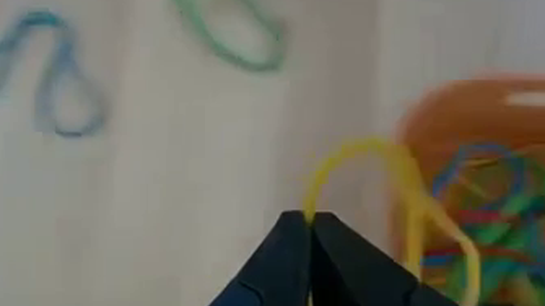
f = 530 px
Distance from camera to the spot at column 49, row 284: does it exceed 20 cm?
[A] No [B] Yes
B
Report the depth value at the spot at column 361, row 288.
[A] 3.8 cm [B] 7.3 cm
B
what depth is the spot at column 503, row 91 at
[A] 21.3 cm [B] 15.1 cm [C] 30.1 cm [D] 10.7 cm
A
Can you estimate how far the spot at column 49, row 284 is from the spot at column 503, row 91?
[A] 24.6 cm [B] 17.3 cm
A
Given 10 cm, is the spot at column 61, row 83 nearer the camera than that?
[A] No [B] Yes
A
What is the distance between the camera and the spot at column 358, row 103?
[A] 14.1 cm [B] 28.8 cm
B
